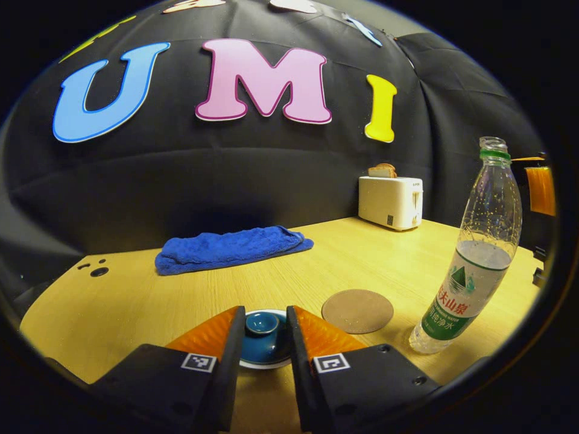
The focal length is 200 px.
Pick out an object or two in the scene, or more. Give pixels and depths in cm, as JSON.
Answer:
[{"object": "toaster", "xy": [391, 202], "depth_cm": 49.5}, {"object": "light wooden table", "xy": [357, 258], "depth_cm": 36.1}]

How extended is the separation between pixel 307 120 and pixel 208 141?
10.42 inches

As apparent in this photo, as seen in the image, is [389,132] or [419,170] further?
[419,170]

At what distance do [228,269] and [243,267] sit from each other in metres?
0.031

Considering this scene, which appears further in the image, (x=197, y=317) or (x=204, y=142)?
(x=204, y=142)

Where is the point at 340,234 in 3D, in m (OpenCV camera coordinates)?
(0.141, 0.052, 0.509)

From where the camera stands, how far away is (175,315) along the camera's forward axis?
0.640 feet

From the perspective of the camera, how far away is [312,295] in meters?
0.259

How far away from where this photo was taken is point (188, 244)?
0.406m

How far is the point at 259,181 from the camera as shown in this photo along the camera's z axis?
1.524 feet

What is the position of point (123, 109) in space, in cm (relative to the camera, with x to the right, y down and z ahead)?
(-33.8, -27.0, 22.4)

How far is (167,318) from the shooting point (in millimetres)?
185

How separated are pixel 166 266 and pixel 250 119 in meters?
0.416

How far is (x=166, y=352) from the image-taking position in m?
0.054

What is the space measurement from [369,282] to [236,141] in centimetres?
42.1

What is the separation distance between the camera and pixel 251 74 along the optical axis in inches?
13.38

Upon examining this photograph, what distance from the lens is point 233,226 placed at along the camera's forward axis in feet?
1.576

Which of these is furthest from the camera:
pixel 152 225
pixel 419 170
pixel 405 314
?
pixel 419 170
